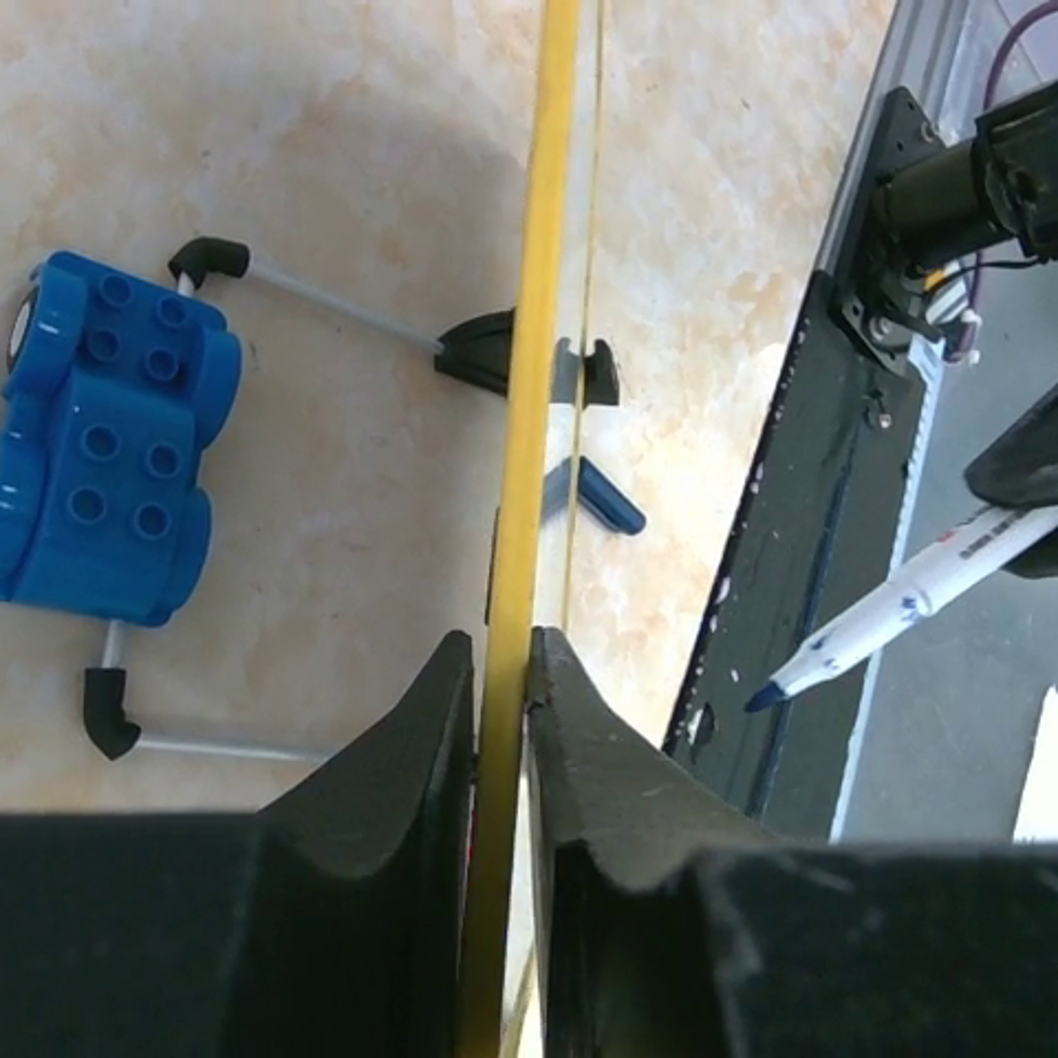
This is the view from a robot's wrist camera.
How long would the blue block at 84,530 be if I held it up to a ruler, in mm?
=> Probably 91 millimetres.
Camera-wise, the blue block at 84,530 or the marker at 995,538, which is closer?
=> It's the marker.
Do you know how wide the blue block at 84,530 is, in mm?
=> Approximately 50 millimetres.
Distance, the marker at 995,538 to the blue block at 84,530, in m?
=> That's roughly 0.199 metres.
